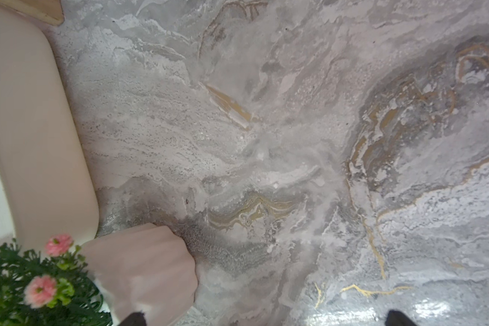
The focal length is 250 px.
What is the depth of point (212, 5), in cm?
19.9
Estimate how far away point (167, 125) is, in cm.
22.3
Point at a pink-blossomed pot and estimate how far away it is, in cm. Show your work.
Position in the image: (139, 260)
Edges: (105, 300), (192, 257)
Apparent span = √((192 − 105)² + (300 − 257)²) = 97 px
True span ≈ 7.5 cm
Depth = focal length × true span / apparent span = 250 × 7.5 / 97 = 19.3 cm
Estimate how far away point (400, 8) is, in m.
0.157
